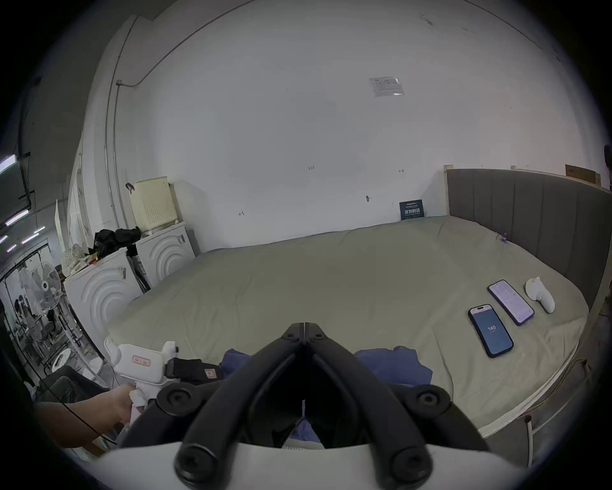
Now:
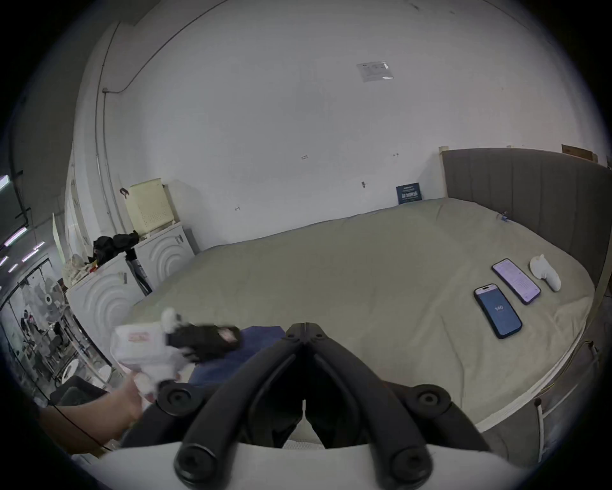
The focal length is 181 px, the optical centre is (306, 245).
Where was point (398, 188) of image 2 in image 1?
[401, 203]
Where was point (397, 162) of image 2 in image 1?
[401, 178]
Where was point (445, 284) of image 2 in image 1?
[441, 302]
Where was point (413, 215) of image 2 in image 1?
[415, 232]
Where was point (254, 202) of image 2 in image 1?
[258, 208]
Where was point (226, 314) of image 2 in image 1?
[225, 317]
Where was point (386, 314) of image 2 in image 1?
[383, 328]
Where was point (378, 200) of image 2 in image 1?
[381, 215]
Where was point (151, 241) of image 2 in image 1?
[153, 238]
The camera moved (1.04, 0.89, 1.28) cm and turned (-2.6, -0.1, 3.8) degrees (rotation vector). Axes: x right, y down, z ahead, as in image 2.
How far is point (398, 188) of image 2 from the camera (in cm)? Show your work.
In image 1: (401, 203)
Lens distortion: too large to triangulate
Depth ~ 110.4 cm
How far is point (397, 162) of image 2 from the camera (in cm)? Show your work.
In image 1: (401, 178)
Lens distortion: too large to triangulate
Depth ~ 103.9 cm
